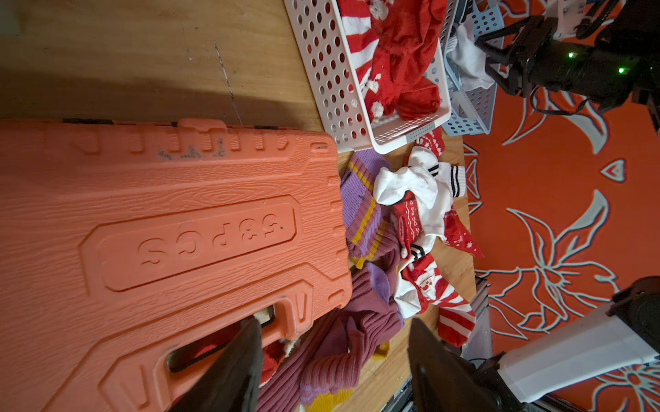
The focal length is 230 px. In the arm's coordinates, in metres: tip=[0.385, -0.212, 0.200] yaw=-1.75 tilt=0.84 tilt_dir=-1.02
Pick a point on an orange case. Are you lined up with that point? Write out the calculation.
Orange case: pixel (168, 229)
Where the gripper would land, going straight down: (238, 272)
Error right in the picture: about -0.048 m
Error up in the picture: about 0.035 m
Picture right, in the arm's axes = (cos(yaw), sin(yaw)) = (cos(-1.75), sin(-1.75)) = (-0.178, -0.984)
Picture up, in the arm's axes = (-sin(yaw), cos(yaw)) = (0.984, -0.178)
Move = error right * picture right + error up * picture up = -0.048 * (-0.178, -0.984) + 0.035 * (0.984, -0.178) = (0.043, 0.041) m
Target = tip + move = (0.385, -0.212) + (0.043, 0.041) = (0.428, -0.171) m
Distance to move = sqrt(0.043^2 + 0.041^2) = 0.059 m
Lined up (within 0.02 m)? 0.059 >= 0.02, so no
